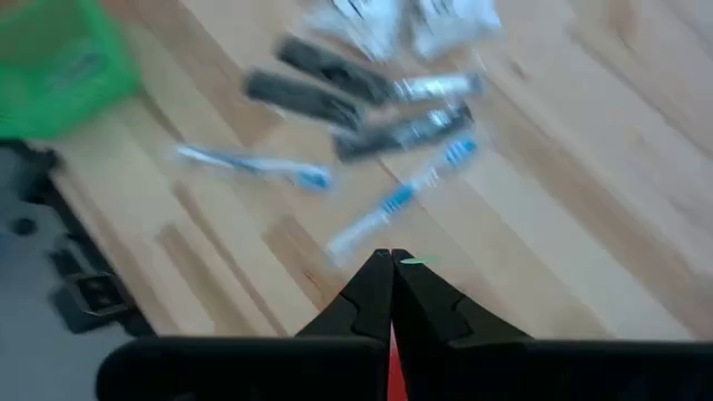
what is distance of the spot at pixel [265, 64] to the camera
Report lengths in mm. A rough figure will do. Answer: About 366 millimeters.
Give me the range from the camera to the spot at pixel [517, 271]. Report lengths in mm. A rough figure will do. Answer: About 306 millimeters.
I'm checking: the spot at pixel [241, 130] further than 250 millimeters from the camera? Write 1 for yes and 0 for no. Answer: 1
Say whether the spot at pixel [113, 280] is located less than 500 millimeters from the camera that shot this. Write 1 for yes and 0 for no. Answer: 1
